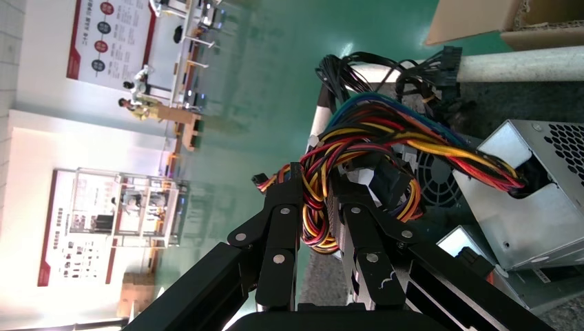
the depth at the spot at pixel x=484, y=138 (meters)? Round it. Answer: 0.37 m
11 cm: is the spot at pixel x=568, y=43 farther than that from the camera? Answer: Yes
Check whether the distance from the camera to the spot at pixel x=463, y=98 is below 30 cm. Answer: No
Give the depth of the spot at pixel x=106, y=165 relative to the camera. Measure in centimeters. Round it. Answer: 614 cm
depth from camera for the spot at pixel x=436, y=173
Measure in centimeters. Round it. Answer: 34 cm
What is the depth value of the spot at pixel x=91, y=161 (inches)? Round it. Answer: 238 in
